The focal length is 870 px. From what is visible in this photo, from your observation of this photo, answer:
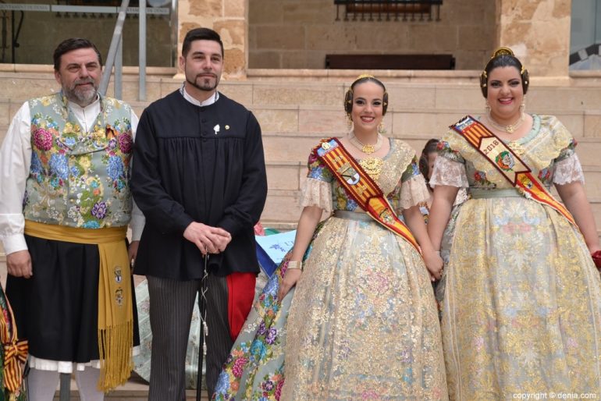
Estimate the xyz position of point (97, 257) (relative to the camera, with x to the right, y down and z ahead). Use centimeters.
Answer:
(-82, 23, 353)

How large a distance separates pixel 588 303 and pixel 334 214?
41.9 inches

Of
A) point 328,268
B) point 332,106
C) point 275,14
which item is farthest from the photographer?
point 275,14

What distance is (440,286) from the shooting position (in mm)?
3539

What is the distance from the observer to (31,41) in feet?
33.5

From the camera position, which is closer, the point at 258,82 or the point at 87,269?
the point at 87,269

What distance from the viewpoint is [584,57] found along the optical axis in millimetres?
8539

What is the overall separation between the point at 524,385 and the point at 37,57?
8.51 meters

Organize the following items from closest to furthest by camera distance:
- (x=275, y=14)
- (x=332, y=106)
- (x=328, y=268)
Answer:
(x=328, y=268), (x=332, y=106), (x=275, y=14)

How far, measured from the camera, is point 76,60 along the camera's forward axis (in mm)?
3477

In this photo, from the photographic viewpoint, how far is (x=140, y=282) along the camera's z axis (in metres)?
4.89

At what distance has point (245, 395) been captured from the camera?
350 cm

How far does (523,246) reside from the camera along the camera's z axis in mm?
3389

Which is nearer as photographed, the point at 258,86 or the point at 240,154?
the point at 240,154

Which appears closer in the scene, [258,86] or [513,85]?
[513,85]

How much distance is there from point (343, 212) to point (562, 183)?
0.91 m

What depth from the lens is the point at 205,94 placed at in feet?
11.6

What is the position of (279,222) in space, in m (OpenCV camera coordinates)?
(-0.14, 0.14, 5.51)

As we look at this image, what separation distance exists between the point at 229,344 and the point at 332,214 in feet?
2.27

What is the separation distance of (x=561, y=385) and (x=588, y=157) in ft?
11.0

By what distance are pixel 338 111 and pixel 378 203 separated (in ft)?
11.1

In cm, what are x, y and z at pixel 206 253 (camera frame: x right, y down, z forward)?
(-37, 21, 342)

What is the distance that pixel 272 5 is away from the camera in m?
10.6
